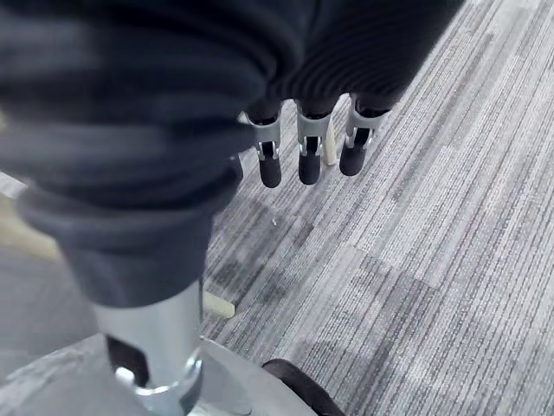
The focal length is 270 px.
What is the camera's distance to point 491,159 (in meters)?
0.457

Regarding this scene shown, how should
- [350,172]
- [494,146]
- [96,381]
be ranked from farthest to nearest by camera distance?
[494,146] → [350,172] → [96,381]

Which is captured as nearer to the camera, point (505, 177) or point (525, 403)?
point (525, 403)

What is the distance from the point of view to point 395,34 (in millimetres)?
63

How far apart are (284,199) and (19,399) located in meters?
0.463

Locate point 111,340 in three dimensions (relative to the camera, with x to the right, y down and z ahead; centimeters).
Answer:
(-4.1, 3.2, 7.4)

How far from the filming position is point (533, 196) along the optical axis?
415 millimetres

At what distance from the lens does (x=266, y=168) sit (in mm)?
182

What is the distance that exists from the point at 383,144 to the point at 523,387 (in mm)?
413

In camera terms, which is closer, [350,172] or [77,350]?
[77,350]

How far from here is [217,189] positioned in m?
0.063

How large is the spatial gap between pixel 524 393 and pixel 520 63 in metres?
0.570

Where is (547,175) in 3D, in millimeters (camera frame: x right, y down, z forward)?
(443, -71, 422)

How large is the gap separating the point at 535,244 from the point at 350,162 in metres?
0.408

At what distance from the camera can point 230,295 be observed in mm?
485

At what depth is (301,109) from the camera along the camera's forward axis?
129 mm

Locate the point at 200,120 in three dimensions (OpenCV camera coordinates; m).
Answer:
(-0.012, -0.019, 0.052)

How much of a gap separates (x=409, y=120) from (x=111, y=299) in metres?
0.605

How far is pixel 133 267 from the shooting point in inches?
2.39

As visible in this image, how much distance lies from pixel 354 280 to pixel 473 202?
8.93 inches

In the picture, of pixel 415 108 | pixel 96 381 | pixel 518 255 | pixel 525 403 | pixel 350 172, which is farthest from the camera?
pixel 415 108

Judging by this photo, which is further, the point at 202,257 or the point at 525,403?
the point at 525,403

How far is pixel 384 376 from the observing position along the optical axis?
37.6 centimetres
